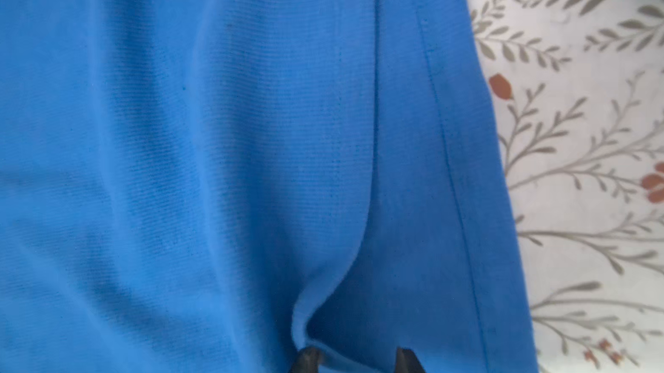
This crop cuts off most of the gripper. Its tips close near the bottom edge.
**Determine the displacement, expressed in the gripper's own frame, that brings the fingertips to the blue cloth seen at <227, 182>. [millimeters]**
44 left, 48 up, 32 forward

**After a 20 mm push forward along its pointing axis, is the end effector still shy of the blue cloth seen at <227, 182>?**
Yes

